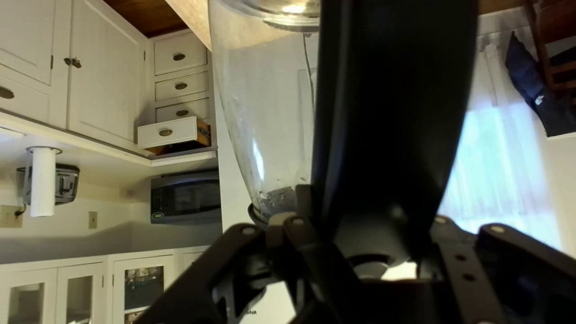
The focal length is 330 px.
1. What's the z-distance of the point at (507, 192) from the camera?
roughly 2.00 m
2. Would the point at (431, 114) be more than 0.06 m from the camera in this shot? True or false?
true
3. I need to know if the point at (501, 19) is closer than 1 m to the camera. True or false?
false
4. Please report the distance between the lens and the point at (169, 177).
roughly 1.91 m
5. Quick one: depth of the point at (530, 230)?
roughly 1.94 m
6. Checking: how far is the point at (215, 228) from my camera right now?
roughly 1.98 m
